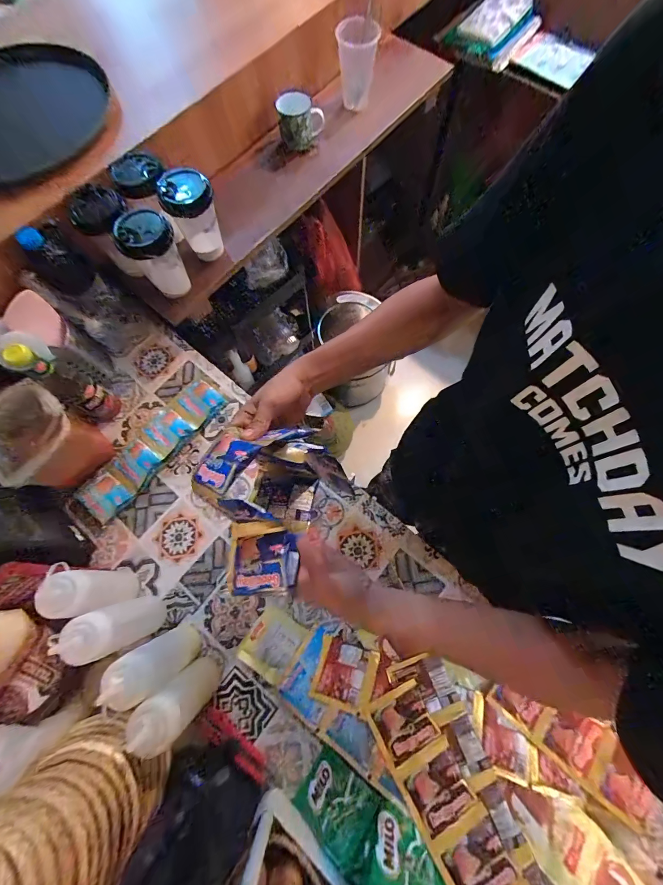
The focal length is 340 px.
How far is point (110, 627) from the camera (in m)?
0.452
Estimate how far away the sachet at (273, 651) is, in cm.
53.8
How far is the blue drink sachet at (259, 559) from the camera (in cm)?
39.0
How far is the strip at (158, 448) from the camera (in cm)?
63.4
